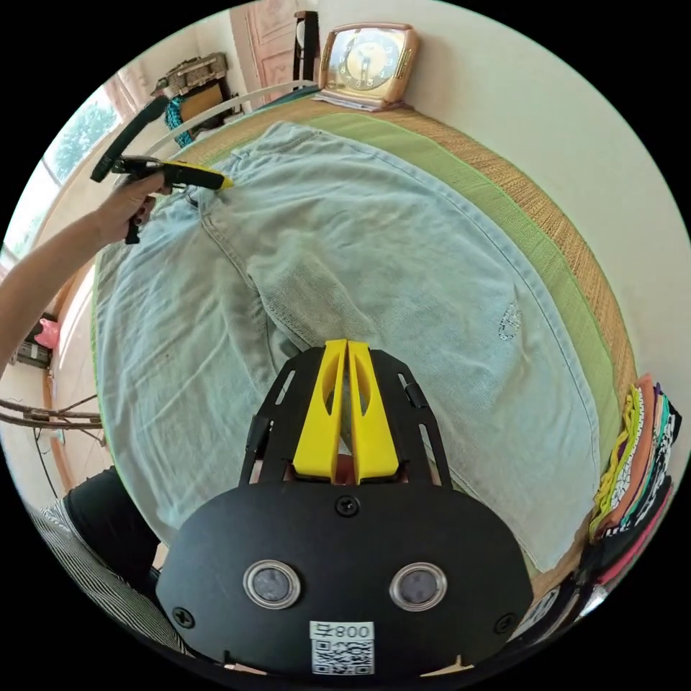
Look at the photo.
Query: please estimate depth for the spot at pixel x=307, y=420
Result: 73 millimetres
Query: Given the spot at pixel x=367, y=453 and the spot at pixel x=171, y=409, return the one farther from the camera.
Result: The spot at pixel x=171, y=409
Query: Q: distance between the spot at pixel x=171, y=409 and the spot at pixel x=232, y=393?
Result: 76 millimetres
